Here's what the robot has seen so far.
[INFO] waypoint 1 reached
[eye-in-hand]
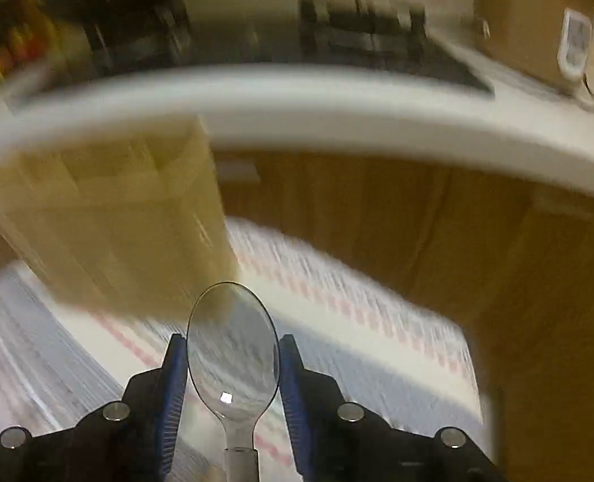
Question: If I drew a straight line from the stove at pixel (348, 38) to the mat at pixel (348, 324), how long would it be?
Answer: ~44.3 centimeters

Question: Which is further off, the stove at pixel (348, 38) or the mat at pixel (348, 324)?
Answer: the stove

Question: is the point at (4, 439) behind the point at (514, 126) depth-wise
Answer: no

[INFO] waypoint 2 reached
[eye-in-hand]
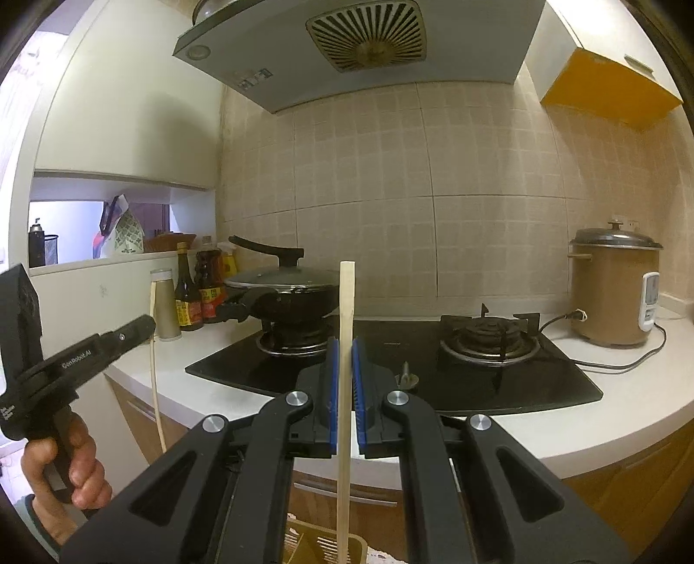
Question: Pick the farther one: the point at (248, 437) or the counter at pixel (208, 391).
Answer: the counter at pixel (208, 391)

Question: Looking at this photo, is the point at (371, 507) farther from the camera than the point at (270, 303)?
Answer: no

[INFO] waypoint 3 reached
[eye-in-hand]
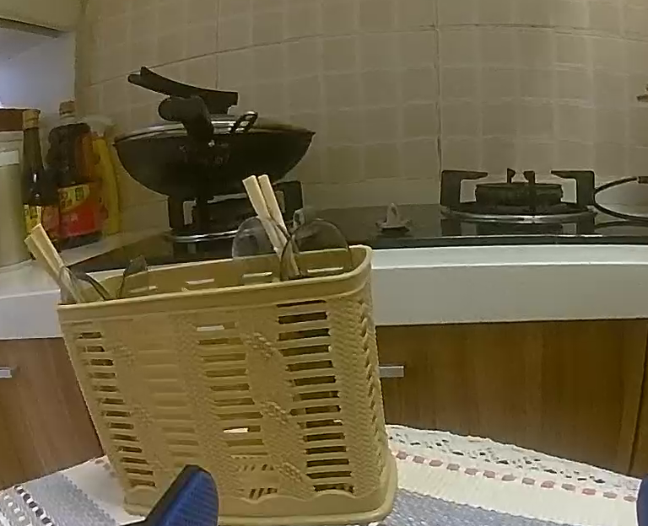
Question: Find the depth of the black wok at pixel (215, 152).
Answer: ~65.3 centimeters

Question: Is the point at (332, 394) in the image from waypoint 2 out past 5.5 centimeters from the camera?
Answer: yes

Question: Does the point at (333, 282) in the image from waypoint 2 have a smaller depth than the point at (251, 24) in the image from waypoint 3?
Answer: yes

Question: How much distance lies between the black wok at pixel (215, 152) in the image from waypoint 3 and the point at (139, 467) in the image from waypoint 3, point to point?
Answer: ~44.7 centimeters

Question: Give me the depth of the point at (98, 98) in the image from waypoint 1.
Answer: ~36.0 centimeters

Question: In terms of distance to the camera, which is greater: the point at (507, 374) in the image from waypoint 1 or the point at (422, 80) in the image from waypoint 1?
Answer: the point at (507, 374) in the image from waypoint 1

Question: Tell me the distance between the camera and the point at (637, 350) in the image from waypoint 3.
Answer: ~40.7 centimeters

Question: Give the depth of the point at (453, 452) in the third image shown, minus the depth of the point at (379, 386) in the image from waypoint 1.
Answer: 8.8 centimeters

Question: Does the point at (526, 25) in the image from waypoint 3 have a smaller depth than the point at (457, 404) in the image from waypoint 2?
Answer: no

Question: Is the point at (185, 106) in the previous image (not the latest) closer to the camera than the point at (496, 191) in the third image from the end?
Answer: no

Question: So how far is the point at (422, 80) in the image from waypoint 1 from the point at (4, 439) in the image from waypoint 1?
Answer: ~46.8 centimeters

